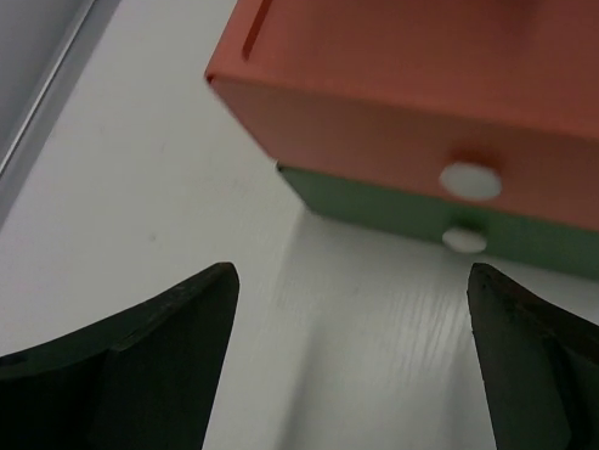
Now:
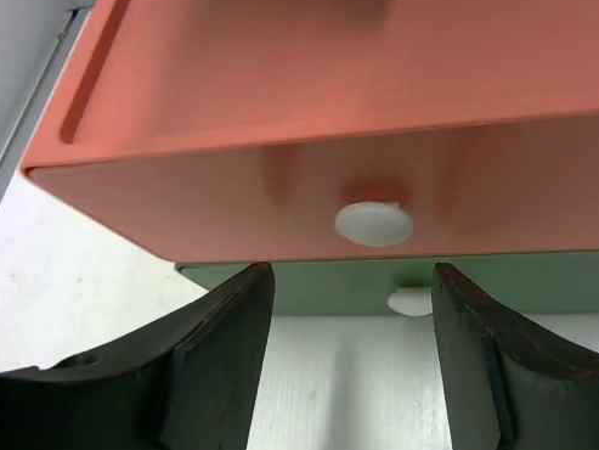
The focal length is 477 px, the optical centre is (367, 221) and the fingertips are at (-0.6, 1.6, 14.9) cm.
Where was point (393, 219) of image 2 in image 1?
[488, 181]
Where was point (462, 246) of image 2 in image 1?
[528, 210]
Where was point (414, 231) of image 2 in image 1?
[500, 193]
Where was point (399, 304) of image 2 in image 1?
[450, 239]
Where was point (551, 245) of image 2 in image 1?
out of view
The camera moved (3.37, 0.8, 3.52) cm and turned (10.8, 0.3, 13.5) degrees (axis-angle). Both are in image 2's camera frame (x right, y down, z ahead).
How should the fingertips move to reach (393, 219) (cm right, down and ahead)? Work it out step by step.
Same point in image 1: (488, 181)
Lens distortion: small
With the camera's turn undone = (488, 181) rotated by (-10.8, -0.3, -13.5) degrees = (483, 244)
Shift in x = 483 - 393 = 90 px
Pixels from centre = 483 - 367 = 116 px
Depth = (focal length * move right - pixels from centre * move ahead) / shift = (477 * 3.37 - 116 * 3.52) / 90 = (1607.49 - 408.32) / 90 = 1199.17 / 90 = 13.3 cm
Right of the camera = (x - centre x) * depth / focal length = (393 - 367) * 13.3 / 477 = 0.7 cm
Down from the camera = (y - centre y) * depth / focal length = (219 - 221) * 13.3 / 477 = -0.1 cm
Offset = (right, down, depth) - fingertips = (0.7, -0.1, 13.3) - (-0.6, 1.6, 14.9) = (1.3, -1.7, -1.6) cm
Between the fingers? no
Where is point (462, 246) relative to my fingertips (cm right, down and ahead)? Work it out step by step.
Same point in image 1: (528, 210)
Lens distortion: small
With the camera's turn undone = (528, 210) rotated by (-10.8, -0.3, -13.5) degrees = (530, 262)
Shift in x = 530 - 462 = 68 px
Pixels from centre = 530 - 367 = 163 px
Depth = (focal length * move right - pixels from centre * move ahead) / shift = (477 * 3.37 - 163 * 3.52) / 68 = (1607.49 - 573.76) / 68 = 1033.73 / 68 = 15.2 cm
Right of the camera = (x - centre x) * depth / focal length = (462 - 367) * 15.2 / 477 = 3.0 cm
Down from the camera = (y - centre y) * depth / focal length = (246 - 221) * 15.2 / 477 = 0.8 cm
Offset = (right, down, depth) - fingertips = (3.0, 0.8, 15.2) - (-0.6, 1.6, 14.9) = (3.6, -0.8, 0.3) cm
Between the fingers? maybe
